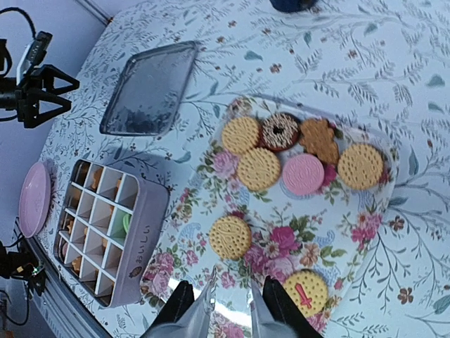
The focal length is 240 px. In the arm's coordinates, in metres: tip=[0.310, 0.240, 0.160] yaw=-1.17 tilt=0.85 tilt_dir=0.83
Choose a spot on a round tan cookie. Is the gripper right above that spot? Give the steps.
Round tan cookie: at (230, 234)
Where the gripper would land: (294, 259)
Gap right in the picture ≈ -0.065 m
Gap up in the picture ≈ 0.032 m
Picture right, in the arm's axes = (cos(yaw), sin(yaw)) = (cos(-1.17), sin(-1.17)) = (0.390, -0.921)
Picture up, in the arm's axes = (-sin(yaw), cos(yaw)) = (0.921, 0.390)
Move = gap right · picture right + gap up · picture up = -0.065 · (0.390, -0.921) + 0.032 · (0.921, 0.390) = (0.004, 0.072) m
Goal = tip + move = (0.310, 0.240) + (0.004, 0.072) = (0.314, 0.312) m
Length of the move = √(0.004² + 0.072²) = 0.072 m
Lined up (within 0.02 m)? 0.072 ≥ 0.02, so no
